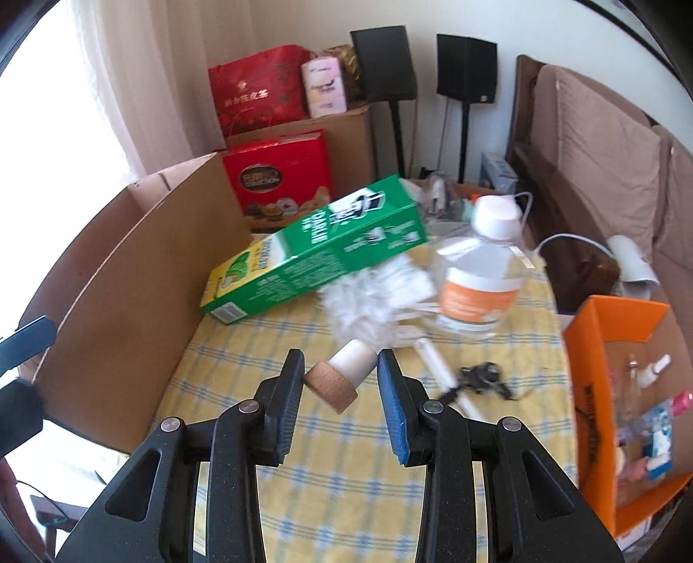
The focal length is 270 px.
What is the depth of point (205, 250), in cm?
28.6
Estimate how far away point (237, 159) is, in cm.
55.2
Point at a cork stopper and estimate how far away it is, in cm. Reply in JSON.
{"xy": [340, 379], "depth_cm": 10.5}
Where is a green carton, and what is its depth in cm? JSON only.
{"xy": [316, 256], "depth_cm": 21.9}
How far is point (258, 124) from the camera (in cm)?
55.9
